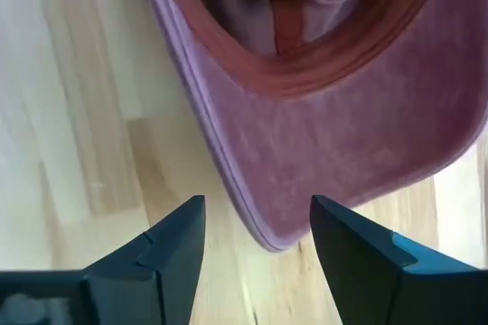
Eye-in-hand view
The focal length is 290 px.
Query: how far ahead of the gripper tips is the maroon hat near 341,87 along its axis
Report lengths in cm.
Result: 7
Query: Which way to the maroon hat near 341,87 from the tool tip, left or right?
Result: right
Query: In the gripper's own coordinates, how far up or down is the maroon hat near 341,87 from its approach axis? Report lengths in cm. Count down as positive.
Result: -4
